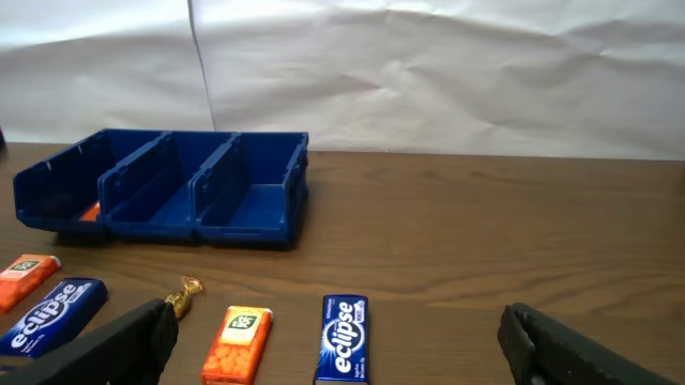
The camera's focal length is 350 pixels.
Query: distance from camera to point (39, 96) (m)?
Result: 0.624m
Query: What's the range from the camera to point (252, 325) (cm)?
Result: 28.2cm
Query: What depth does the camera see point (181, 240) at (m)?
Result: 0.383m
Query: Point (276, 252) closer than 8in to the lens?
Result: no
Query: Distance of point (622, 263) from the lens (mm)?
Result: 366mm
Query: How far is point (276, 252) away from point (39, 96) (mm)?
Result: 580mm
